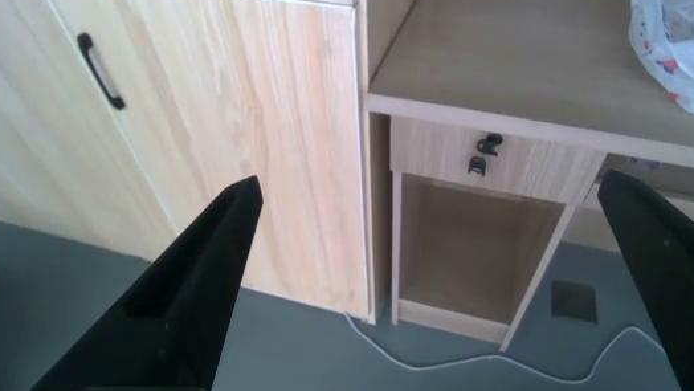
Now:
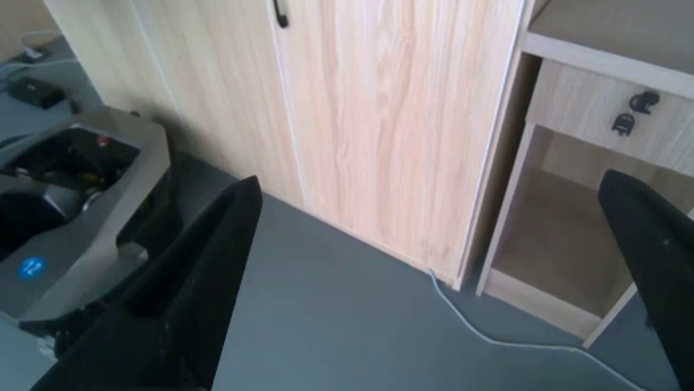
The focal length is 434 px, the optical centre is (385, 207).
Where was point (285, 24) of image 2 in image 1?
[121, 105]
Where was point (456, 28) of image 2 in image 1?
[298, 95]
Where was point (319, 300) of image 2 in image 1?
[233, 368]
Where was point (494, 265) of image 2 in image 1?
[402, 296]
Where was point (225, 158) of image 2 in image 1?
[98, 235]
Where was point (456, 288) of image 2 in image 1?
[371, 322]
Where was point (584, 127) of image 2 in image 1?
[445, 171]
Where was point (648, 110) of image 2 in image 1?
[495, 152]
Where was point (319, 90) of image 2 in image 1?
[179, 165]
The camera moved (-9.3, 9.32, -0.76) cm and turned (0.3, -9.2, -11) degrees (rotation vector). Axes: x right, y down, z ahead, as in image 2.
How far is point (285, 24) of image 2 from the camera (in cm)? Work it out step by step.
Same point in image 1: (121, 105)
Lens distortion: small
With the camera's turn undone = (121, 105) rotated by (-0.3, 9.2, 11) degrees = (230, 76)
Shift in x = 230 - 285 = -55 px
Pixels from centre = 230 - 385 = -155 px
Depth = (focal length * move right - pixels from centre * move ahead) / shift = (434 * (-9.3) - (-155) * (-0.76)) / (-55) = (-4036.2 - 117.8) / (-55) = -4154 / (-55) = 75.5 cm
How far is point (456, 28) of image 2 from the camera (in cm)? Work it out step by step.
Same point in image 1: (298, 95)
Lens distortion: small
With the camera's turn undone = (298, 95) rotated by (-0.3, 9.2, 11) degrees = (391, 91)
Shift in x = 391 - 456 = -65 px
Pixels from centre = 391 - 385 = 6 px
Depth = (focal length * move right - pixels from centre * move ahead) / shift = (434 * (-9.3) - 6 * (-0.76)) / (-65) = (-4036.2 - (-4.56)) / (-65) = -4031.64 / (-65) = 62.0 cm
